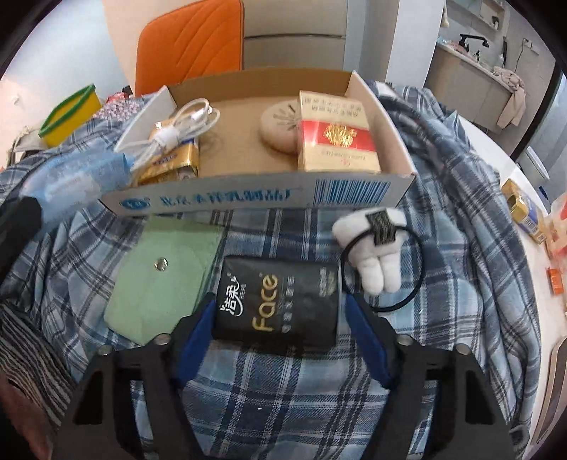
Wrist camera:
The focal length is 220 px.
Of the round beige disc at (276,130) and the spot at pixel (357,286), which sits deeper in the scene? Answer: the round beige disc at (276,130)
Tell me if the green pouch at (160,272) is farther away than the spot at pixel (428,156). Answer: no
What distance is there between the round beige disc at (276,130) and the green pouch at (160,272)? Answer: 14.6 centimeters
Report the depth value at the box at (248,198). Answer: 14.0 centimeters
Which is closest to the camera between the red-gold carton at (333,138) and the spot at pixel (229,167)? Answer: the red-gold carton at (333,138)
